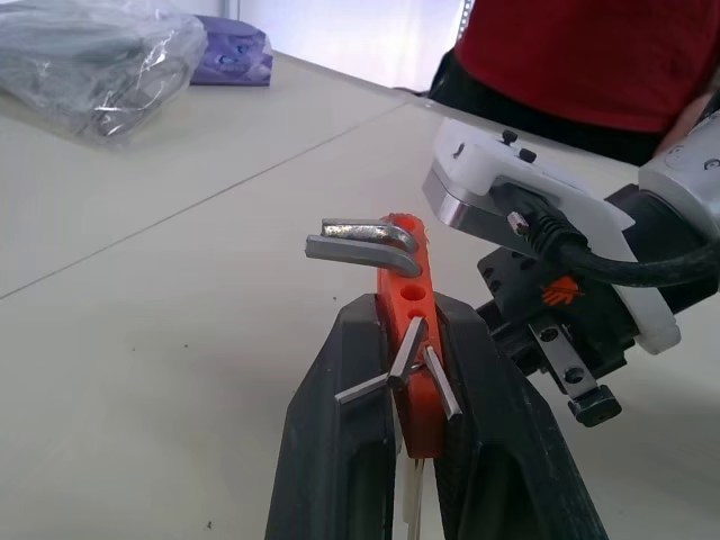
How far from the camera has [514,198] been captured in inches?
4.51

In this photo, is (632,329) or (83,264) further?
(83,264)

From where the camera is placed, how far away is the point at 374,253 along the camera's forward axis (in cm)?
8.3

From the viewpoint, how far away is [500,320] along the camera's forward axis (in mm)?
161

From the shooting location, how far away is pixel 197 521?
149mm

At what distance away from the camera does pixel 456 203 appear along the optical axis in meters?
0.123

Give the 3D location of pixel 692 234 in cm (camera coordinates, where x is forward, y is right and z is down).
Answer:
(14.8, 11.2, -1.3)

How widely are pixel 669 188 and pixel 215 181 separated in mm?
296

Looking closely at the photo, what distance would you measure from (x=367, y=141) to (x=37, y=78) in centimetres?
29.9

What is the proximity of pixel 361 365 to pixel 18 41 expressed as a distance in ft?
1.482

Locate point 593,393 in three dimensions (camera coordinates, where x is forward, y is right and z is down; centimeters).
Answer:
(14.9, 7.9, 4.1)

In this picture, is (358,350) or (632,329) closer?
(358,350)

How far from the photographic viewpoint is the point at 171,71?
1.314 ft

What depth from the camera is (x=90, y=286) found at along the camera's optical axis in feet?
0.745

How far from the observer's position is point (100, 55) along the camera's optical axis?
0.367 metres

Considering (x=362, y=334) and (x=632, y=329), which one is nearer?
(x=362, y=334)

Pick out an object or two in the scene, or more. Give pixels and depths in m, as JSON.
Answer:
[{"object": "hex key holder", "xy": [406, 296], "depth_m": 0.086}]

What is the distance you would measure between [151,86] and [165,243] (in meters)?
0.201
